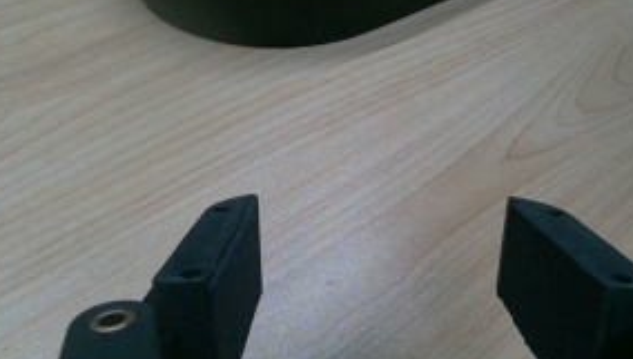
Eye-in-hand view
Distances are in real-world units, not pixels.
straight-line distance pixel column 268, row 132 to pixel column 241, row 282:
104 mm
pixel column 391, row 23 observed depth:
234 mm
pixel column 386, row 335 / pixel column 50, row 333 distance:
92 mm
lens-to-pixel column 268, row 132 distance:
184 mm
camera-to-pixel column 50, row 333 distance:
132 mm
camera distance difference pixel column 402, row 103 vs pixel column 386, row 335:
65 mm
